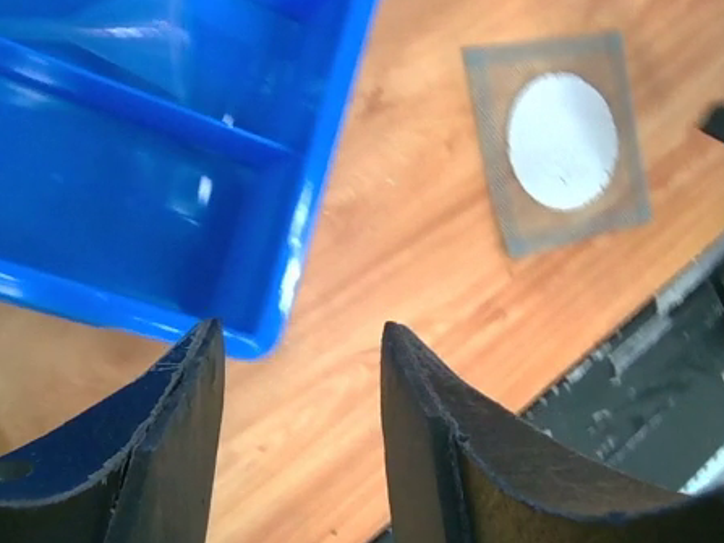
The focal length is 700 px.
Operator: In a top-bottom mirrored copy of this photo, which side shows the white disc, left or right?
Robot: right
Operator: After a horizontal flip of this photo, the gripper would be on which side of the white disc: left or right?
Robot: right
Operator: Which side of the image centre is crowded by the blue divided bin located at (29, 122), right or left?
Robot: left
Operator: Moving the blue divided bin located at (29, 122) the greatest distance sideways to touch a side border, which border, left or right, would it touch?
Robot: right
